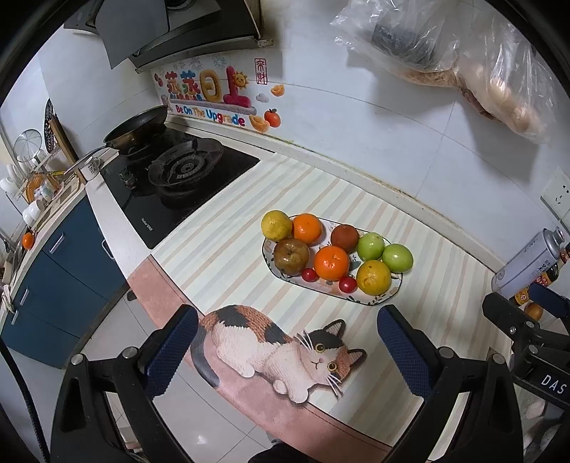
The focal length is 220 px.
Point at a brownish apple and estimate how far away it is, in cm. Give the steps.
Position in the image: (289, 253)
Opposite edges: (283, 273), (297, 239)
Apparent size = √((297 − 283)² + (273 − 239)²) = 37 px
Real size ≈ 6.2 cm
Distance from the camera = focal length × real size ÷ apparent size = 220 × 6.2 ÷ 37 = 36.9 cm
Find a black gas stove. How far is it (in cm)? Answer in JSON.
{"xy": [161, 180], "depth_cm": 55.0}
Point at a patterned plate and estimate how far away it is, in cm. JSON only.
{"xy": [325, 286], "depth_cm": 37.9}
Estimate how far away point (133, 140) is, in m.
0.609
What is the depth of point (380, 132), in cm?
40.1
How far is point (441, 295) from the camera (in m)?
0.365
